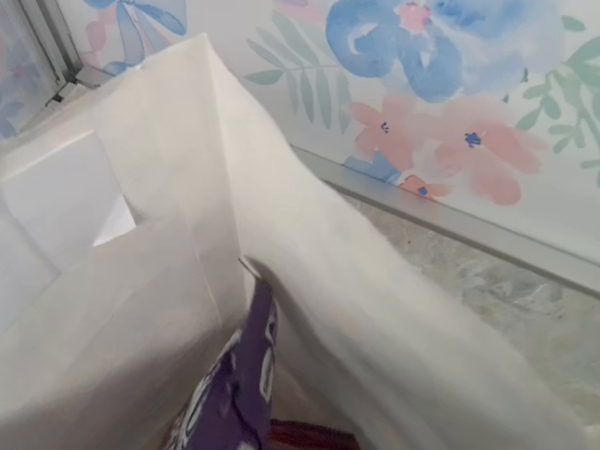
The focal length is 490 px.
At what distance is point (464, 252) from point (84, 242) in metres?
0.323

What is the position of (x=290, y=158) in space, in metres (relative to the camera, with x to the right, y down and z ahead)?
(-0.004, -0.016, 0.128)

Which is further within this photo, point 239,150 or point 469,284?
point 469,284

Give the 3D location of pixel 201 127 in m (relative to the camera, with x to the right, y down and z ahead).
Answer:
(-0.030, -0.027, 0.140)

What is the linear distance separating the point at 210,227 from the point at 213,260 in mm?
16

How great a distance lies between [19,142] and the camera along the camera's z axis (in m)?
0.117

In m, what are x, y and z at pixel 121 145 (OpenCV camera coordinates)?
(-0.051, -0.021, 0.132)

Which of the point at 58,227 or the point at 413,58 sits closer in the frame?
the point at 58,227

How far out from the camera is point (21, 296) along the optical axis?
0.449 ft

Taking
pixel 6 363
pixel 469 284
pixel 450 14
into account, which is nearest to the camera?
pixel 6 363

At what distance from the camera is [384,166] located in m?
0.448

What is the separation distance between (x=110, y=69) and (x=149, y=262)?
17.74 inches

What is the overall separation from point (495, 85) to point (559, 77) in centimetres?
3.7

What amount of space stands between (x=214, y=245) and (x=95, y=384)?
0.067 m

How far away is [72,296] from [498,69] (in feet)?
0.990

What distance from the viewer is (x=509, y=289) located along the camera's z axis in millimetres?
386

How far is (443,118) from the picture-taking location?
386mm

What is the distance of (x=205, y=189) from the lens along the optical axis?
0.157 meters

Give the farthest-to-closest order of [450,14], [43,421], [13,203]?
[450,14]
[43,421]
[13,203]

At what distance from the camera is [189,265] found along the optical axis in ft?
0.572

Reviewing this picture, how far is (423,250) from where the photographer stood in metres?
0.404

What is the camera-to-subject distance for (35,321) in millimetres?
143

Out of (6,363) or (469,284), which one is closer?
(6,363)
